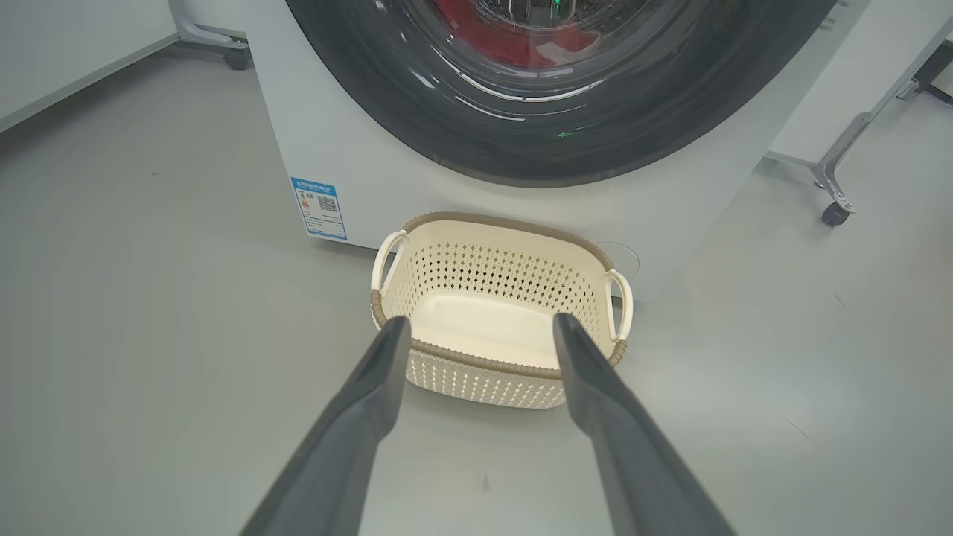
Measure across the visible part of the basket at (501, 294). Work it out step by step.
Actual size ≈ 23.8 cm
Edge pixels: (481, 402), (516, 222)
Size in pixels = sqrt((516 - 481)^2 + (402 - 222)^2) = 183 px
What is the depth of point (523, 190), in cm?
45.8
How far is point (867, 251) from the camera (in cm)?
84.5
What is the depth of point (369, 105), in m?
0.376
